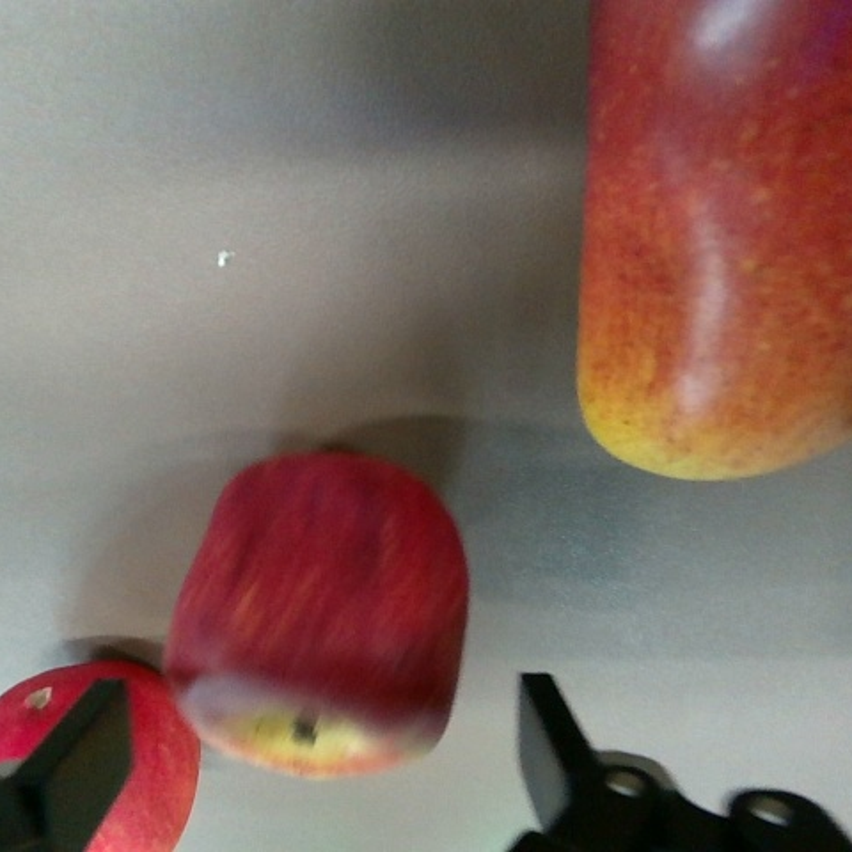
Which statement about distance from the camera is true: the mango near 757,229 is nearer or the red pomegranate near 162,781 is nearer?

the mango is nearer

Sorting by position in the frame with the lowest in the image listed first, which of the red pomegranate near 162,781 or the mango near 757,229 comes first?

the red pomegranate

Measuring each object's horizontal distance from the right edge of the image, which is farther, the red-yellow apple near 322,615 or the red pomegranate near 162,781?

the red pomegranate

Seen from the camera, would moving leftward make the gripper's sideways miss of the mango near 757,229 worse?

yes

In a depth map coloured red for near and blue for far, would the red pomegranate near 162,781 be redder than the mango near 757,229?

no

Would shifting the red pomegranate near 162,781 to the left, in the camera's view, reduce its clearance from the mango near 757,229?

no

